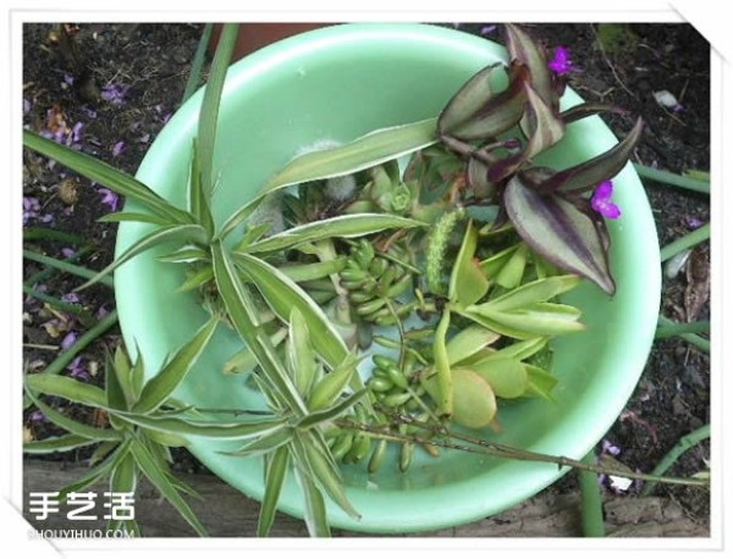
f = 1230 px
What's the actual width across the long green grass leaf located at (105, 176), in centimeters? 1.3
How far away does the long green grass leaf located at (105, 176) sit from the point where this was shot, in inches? 28.9
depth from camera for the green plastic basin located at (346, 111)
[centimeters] 83.9
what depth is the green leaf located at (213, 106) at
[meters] 0.741
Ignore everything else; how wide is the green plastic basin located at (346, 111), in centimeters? 33.6
